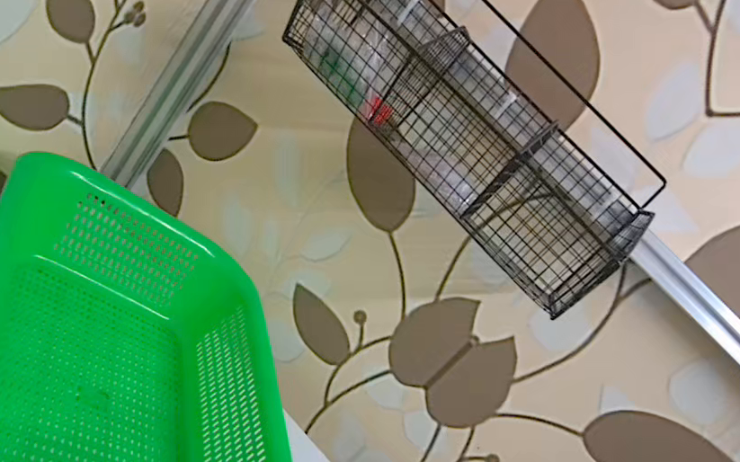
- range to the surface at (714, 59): 643 millimetres
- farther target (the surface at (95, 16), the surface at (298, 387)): The surface at (298, 387)
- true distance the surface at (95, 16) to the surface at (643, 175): 574 millimetres
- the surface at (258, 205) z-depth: 780 millimetres
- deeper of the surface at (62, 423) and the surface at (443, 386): The surface at (443, 386)
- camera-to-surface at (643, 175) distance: 658 millimetres
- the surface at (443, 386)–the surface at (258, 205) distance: 319 millimetres
